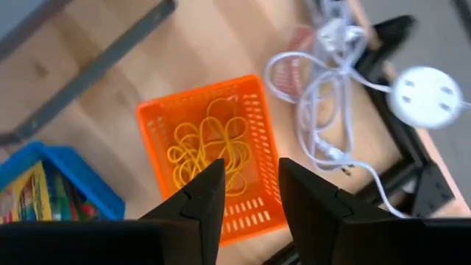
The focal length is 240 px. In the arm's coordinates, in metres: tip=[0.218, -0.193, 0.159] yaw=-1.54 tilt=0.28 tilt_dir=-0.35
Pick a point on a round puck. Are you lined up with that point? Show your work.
Round puck: pixel (426, 94)
Where the gripper would land: (228, 133)
Error right in the picture: about 0.211 m
Error up in the picture: about 0.043 m
Picture right, in the arm's axes = (cos(yaw), sin(yaw)) = (cos(-1.54), sin(-1.54)) = (0.031, -1.000)
Picture up, in the arm's axes = (-sin(yaw), cos(yaw)) = (1.000, 0.031)
Move = error right * picture right + error up * picture up = 0.211 * (0.031, -1.000) + 0.043 * (1.000, 0.031) = (0.050, -0.210) m
Goal = tip + move = (0.218, -0.193) + (0.050, -0.210) = (0.268, -0.403) m
Distance to move = sqrt(0.050^2 + (-0.210)^2) = 0.216 m
Lined up (within 0.02 m)? 0.216 >= 0.02, so no
